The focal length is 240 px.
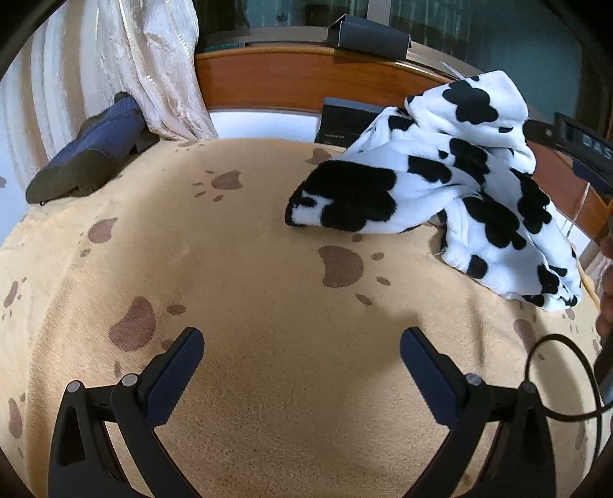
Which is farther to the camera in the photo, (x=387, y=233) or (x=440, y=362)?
(x=387, y=233)

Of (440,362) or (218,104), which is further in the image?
(218,104)

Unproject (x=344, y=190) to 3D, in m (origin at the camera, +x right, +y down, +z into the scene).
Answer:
(0.032, -0.053, 0.177)

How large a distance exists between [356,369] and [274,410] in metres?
0.053

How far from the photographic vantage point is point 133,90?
0.238 meters

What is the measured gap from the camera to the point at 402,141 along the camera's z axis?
21.2 centimetres

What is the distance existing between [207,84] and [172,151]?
0.440 ft

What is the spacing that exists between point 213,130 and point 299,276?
34.9 cm

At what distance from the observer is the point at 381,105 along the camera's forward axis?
292 mm

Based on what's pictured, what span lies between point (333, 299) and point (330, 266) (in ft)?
0.098

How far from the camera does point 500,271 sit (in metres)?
0.167

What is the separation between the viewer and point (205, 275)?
0.165 meters

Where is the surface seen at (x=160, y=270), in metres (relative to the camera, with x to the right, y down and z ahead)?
(-0.112, 0.009, 0.163)

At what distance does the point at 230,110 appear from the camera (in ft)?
1.113

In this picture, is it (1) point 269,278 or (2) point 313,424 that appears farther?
(1) point 269,278

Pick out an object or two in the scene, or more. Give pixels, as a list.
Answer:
- black cable (594, 385)
- cream curtain (115, 64)

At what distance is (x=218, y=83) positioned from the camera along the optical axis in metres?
0.302

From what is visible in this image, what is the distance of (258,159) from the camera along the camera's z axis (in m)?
0.297
